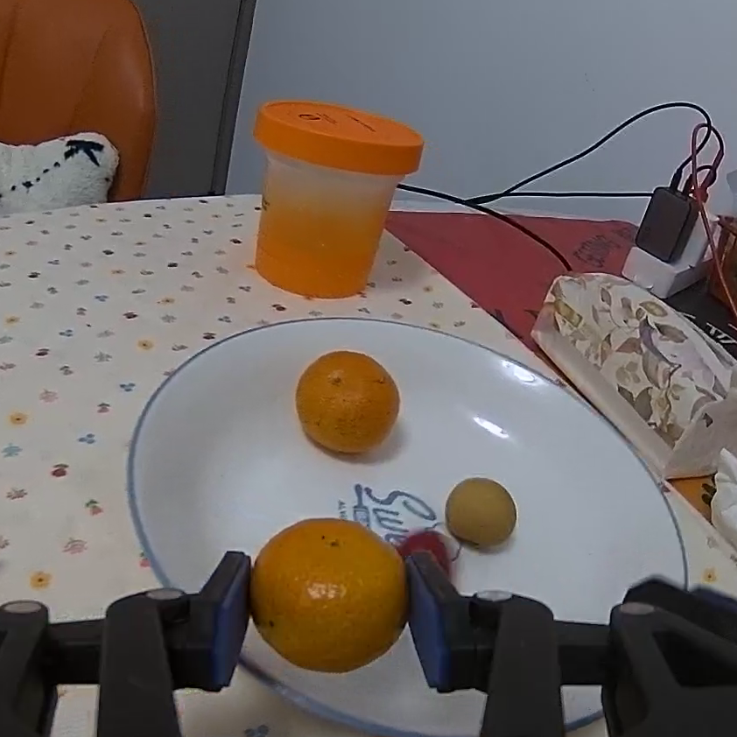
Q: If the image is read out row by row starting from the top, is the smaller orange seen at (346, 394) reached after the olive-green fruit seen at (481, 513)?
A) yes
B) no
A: B
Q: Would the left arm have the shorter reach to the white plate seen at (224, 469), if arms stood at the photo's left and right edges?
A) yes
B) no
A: A
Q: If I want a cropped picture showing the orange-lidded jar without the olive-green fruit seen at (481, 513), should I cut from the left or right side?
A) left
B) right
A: B
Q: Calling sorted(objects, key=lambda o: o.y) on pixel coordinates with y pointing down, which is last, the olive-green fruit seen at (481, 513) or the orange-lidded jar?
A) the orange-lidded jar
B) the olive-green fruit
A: B
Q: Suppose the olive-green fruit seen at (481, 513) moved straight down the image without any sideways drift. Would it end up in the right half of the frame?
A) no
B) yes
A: B
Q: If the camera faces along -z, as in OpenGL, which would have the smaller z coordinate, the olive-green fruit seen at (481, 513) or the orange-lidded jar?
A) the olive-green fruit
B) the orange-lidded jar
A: B
